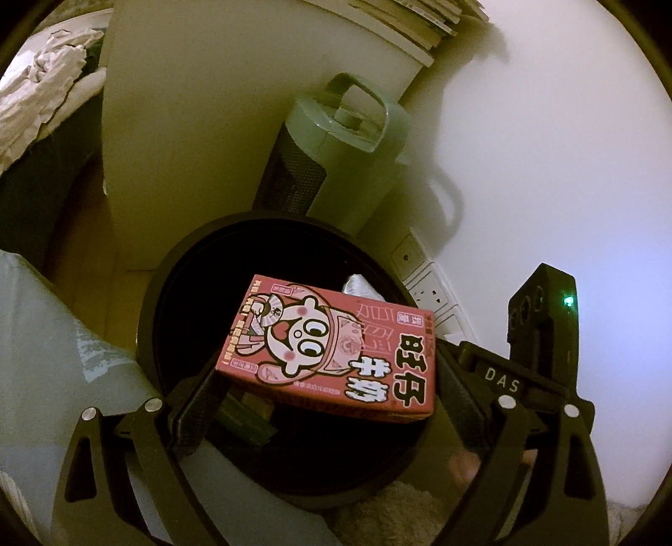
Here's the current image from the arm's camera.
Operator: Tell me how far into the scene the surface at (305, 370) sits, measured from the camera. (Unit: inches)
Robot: 3.6 in.
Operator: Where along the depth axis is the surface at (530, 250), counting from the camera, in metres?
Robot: 0.292 m.
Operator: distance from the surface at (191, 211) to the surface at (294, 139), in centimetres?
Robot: 32.5 cm.
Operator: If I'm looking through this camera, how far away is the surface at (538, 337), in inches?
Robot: 4.8 in.
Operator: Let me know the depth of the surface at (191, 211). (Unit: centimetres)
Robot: 50.5 cm.
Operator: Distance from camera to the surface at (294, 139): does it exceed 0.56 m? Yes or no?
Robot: No.
